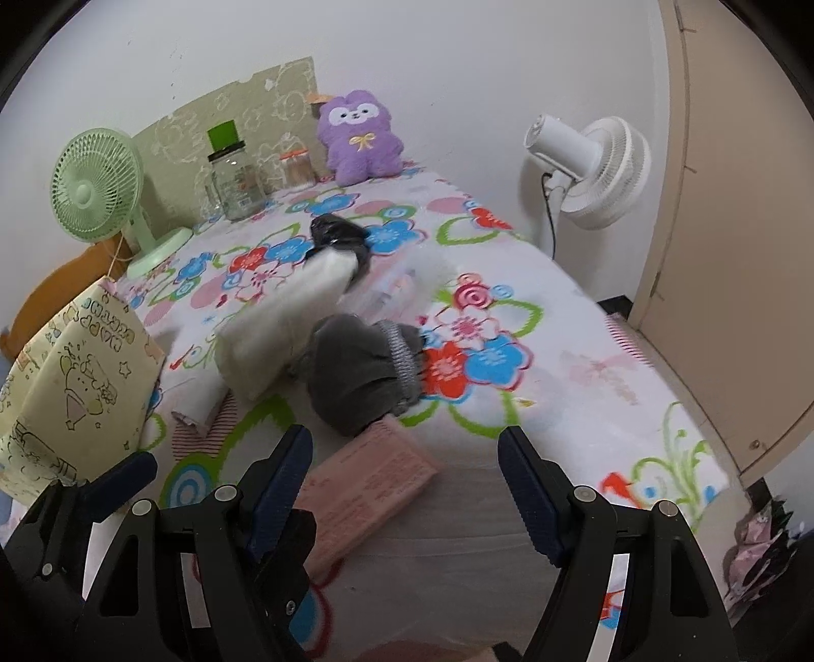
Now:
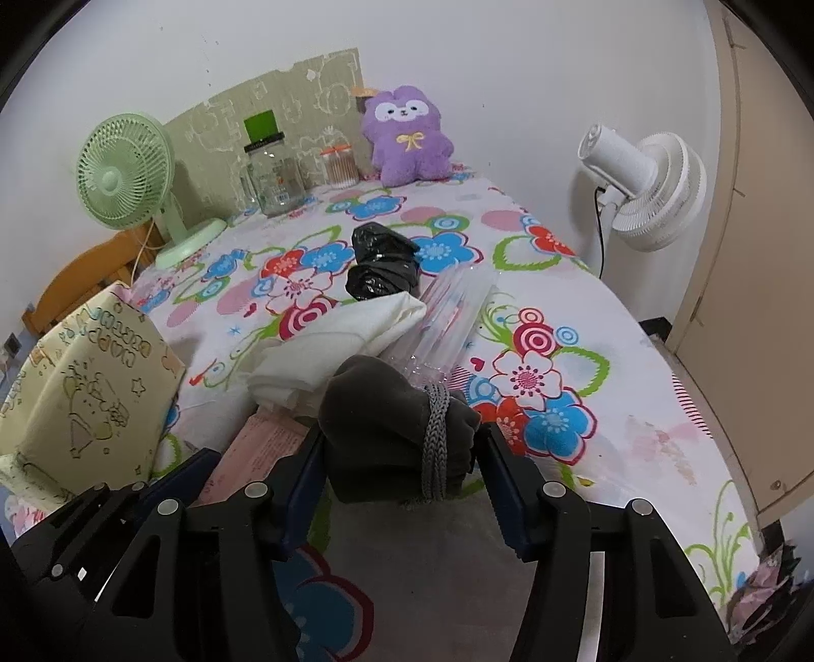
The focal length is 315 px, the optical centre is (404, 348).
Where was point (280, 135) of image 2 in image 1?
[241, 144]
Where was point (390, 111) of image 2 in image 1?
[343, 115]
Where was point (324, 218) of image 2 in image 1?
[285, 218]
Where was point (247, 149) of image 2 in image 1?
[211, 158]
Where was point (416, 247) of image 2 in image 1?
[367, 233]
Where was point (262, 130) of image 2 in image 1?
[225, 139]
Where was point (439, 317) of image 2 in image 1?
[387, 286]
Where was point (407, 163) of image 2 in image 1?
[359, 162]
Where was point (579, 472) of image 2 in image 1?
[519, 395]
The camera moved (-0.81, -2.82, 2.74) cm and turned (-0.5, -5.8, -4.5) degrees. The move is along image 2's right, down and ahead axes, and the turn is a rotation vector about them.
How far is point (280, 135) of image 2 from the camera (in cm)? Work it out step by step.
Same point in image 1: (241, 144)
Lens distortion: too large to triangulate
Estimated depth ≈ 39.6 cm
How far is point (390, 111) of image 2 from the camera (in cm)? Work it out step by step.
Same point in image 1: (343, 115)
Lens distortion: too large to triangulate
Estimated depth ≈ 42.0 cm
